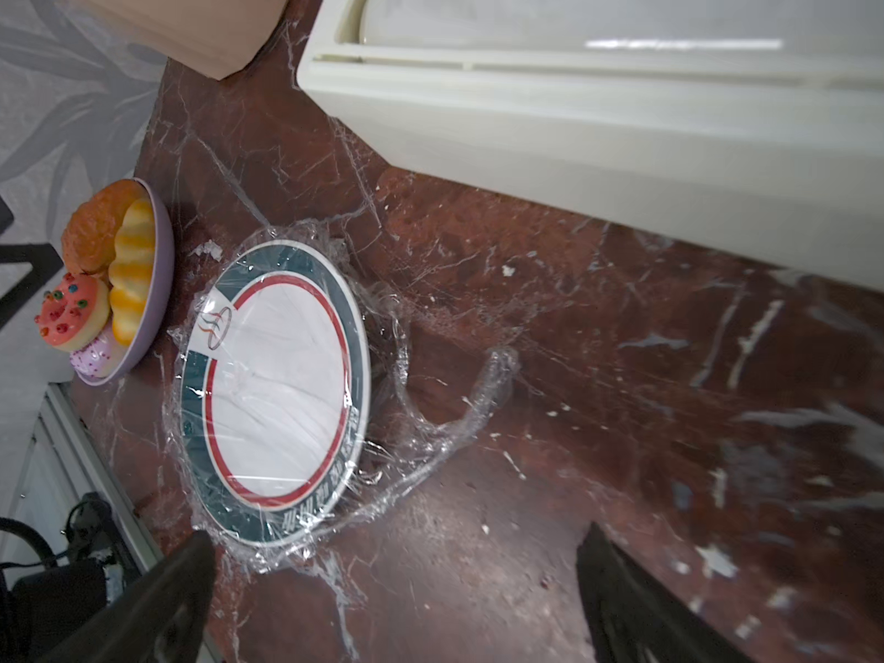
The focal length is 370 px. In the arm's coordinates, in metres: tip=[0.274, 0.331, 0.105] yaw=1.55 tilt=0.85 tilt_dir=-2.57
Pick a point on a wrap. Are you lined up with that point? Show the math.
Wrap: at (489, 379)
Spot straight below the gripper: (500, 491)
Gap right in the image ≈ -0.003 m
Gap up in the image ≈ 0.047 m
Image right, in the arm's axes = (cos(yaw), sin(yaw)) = (cos(1.55), sin(1.55)) = (0.021, 1.000)
Image up, in the arm's axes = (-sin(yaw), cos(yaw)) = (-1.000, 0.021)
Move = gap right × image right + gap up × image up = -0.003 × (0.021, 1.000) + 0.047 × (-1.000, 0.021) = (-0.047, -0.002) m
Goal = tip + move = (0.274, 0.331) + (-0.047, -0.002) = (0.227, 0.329) m
Distance to move = √((-0.047)² + (-0.002)²) = 0.047 m
Lined up (within 0.02 m)? 0.047 ≥ 0.02, so no
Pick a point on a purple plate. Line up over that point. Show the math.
Purple plate: at (164, 246)
Spot straight below the gripper: (500, 491)
Gap right in the image ≈ -0.286 m
Gap up in the image ≈ 0.168 m
Image right, in the arm's axes = (cos(yaw), sin(yaw)) = (cos(1.55), sin(1.55)) = (0.021, 1.000)
Image up, in the arm's axes = (-sin(yaw), cos(yaw)) = (-1.000, 0.021)
Move = gap right × image right + gap up × image up = -0.286 × (0.021, 1.000) + 0.168 × (-1.000, 0.021) = (-0.174, -0.282) m
Goal = tip + move = (0.274, 0.331) + (-0.174, -0.282) = (0.100, 0.049) m
Distance to move = √((-0.174)² + (-0.282)²) = 0.331 m
Lined up before the move (within 0.02 m)? 0.331 ≥ 0.02, so no
